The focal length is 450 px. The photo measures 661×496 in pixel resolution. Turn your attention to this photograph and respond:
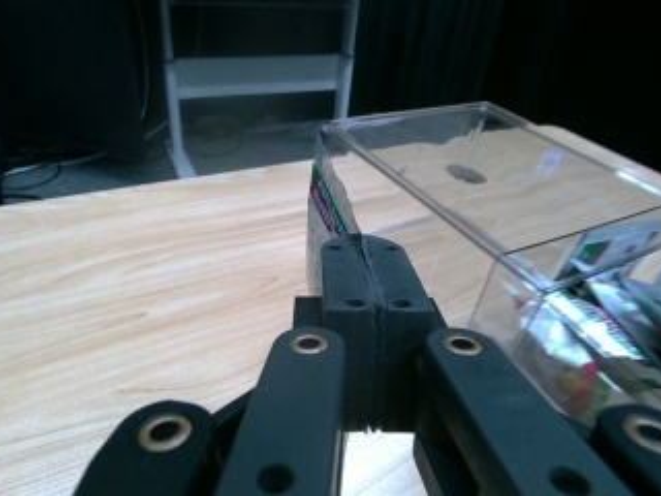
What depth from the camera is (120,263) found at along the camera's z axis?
1.107ft

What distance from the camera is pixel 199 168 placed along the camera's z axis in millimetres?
1695

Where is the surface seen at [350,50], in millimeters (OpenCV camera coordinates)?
(77, -787, 1790)

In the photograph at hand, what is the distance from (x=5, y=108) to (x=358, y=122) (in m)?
1.670

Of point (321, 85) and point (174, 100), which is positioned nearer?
point (174, 100)

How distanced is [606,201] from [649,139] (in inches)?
42.82

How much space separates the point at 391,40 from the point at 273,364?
88.56 inches

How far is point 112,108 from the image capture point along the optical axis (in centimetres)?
140.0

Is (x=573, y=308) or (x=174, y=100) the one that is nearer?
(x=573, y=308)

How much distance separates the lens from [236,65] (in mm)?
1631

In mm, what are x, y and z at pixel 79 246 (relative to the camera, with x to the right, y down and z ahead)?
(-199, -1, 346)

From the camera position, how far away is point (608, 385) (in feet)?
0.604

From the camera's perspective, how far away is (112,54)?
129.1 cm

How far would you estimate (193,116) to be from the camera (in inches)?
76.91

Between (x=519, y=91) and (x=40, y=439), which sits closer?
(x=40, y=439)

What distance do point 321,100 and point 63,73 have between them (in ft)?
3.598

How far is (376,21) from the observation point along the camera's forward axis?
2002 millimetres
